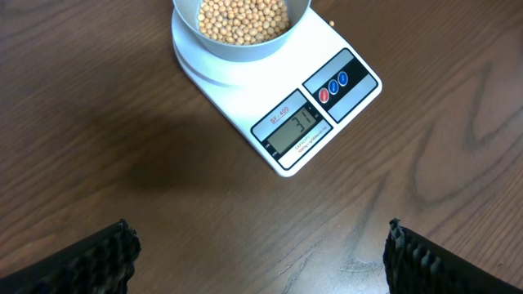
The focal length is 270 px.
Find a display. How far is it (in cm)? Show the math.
Position in the image: (302, 121)
Opposite edges: (274, 147), (310, 114)
Size in pixels = √((310 - 274)² + (147 - 114)²) = 49 px
Physical size ≈ 5.1 cm
Distance = focal length × physical size / size in pixels = 270 × 5.1 / 49 = 28.1 cm
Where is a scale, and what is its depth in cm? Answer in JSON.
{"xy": [289, 96], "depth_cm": 27.1}
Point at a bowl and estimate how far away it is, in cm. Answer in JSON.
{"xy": [240, 53], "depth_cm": 23.1}
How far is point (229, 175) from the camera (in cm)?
27.2
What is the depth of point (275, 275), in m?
0.25
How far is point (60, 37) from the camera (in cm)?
30.0
